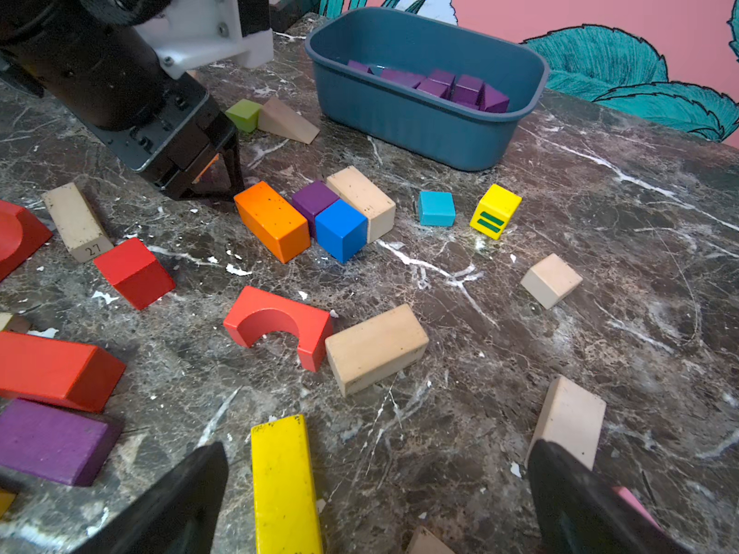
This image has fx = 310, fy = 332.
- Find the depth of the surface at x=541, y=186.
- About 32.9 cm.
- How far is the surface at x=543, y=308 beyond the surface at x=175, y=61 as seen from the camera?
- About 4.7 cm.
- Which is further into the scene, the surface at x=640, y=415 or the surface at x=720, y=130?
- The surface at x=720, y=130.
